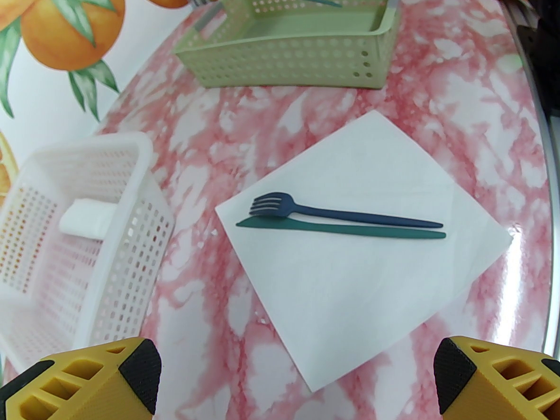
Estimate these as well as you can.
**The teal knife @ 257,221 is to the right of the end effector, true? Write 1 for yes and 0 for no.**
0

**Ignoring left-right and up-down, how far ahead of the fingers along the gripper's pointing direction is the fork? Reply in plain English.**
196 millimetres more.

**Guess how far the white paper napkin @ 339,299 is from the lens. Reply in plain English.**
Its depth is about 243 millimetres.

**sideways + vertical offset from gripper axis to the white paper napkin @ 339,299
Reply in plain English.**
You'd move 45 millimetres to the right and 95 millimetres down.

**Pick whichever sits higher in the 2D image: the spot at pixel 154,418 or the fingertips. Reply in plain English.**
In the 2D image, the fingertips appear higher than the spot at pixel 154,418.

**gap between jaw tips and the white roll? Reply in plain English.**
It's 364 millimetres.

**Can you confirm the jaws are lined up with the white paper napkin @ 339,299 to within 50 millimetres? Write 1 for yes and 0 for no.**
0

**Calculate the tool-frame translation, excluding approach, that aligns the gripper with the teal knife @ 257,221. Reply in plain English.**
The alignment correction needed for the teal knife @ 257,221 in the end effector's frame is 21 millimetres to the left and 69 millimetres down.

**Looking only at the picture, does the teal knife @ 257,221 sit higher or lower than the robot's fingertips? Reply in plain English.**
In the picture, the teal knife @ 257,221 appears higher than the robot's fingertips.

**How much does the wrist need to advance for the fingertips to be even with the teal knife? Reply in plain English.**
200 millimetres from the fingertips.

